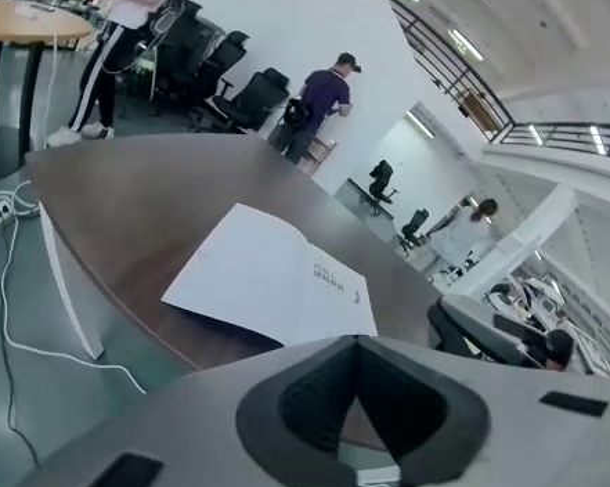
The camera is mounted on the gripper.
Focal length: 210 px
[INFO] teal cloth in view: No
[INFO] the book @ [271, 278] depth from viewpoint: 0.30 m
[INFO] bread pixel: Not visible
